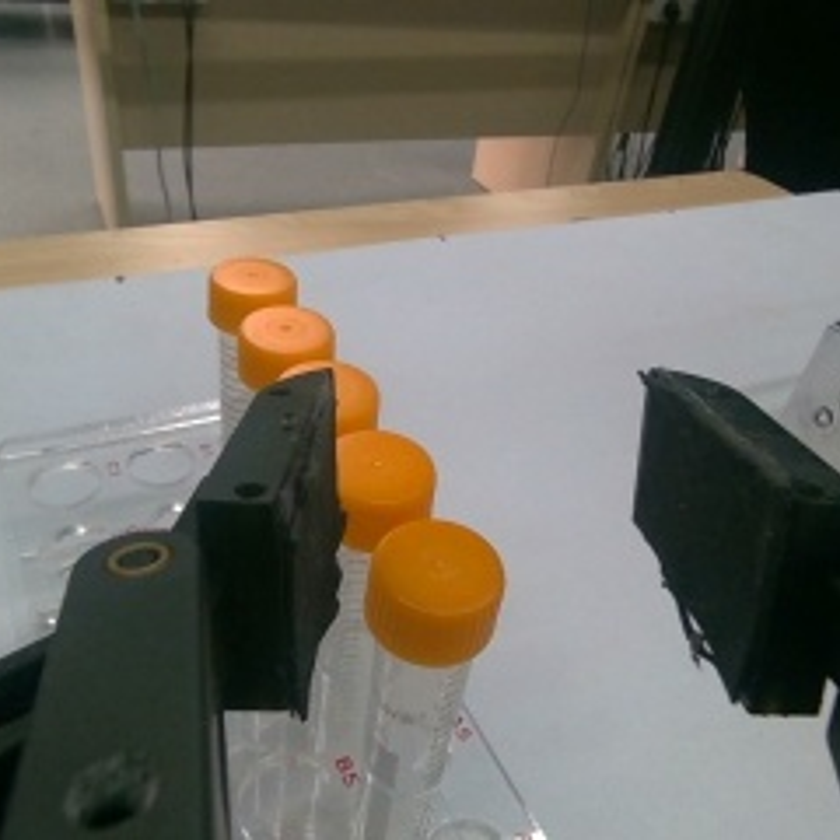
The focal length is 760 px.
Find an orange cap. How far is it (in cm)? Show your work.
Location: (435, 582)
Edges: (420, 662), (448, 521)
Apparent size = √((448 - 420)² + (662 - 521)²) = 144 px
Real size ≈ 2.2 cm
Depth = focal length × real size / apparent size = 760 × 2.2 / 144 = 11.6 cm
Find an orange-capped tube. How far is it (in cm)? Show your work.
Location: (285, 334)
Edges: (240, 357), (327, 320)
Apparent size = √((327 - 240)² + (357 - 320)²) = 95 px
Real size ≈ 2.0 cm
Depth = focal length × real size / apparent size = 760 × 2.0 / 95 = 16.0 cm
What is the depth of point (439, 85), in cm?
160.9
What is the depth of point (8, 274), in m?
0.432
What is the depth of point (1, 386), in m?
0.325
